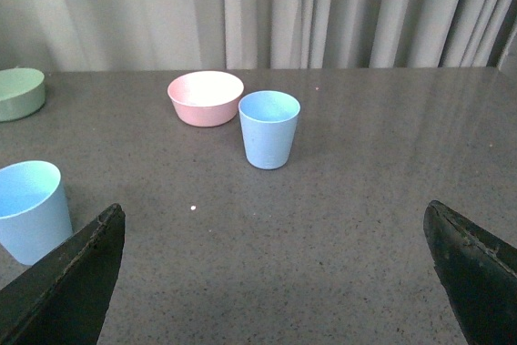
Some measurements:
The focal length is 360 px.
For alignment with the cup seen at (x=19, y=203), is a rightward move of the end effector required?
No.
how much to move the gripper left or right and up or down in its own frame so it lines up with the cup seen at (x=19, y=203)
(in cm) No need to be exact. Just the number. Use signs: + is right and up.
(-24, -18)
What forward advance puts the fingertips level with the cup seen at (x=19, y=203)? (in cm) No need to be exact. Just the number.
21
